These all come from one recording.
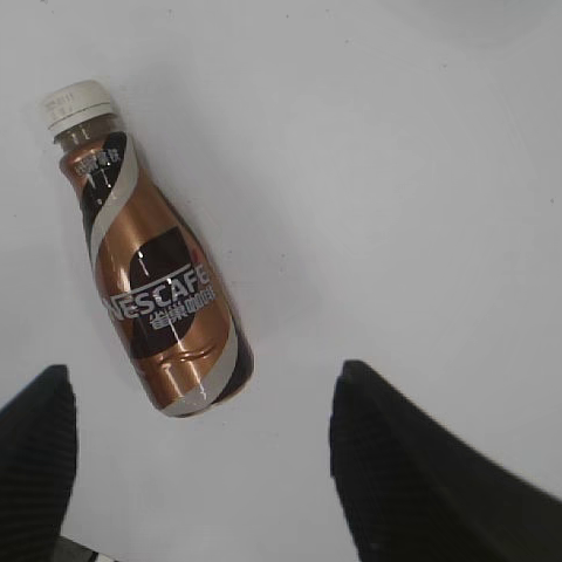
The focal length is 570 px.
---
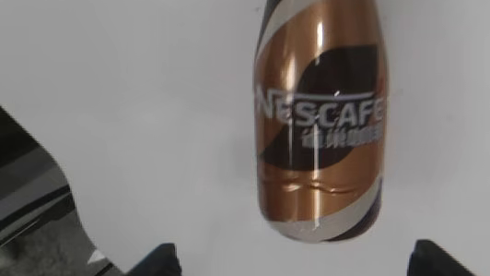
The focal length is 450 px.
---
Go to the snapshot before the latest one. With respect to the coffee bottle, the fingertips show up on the right side of the frame.
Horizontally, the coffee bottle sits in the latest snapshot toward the right.
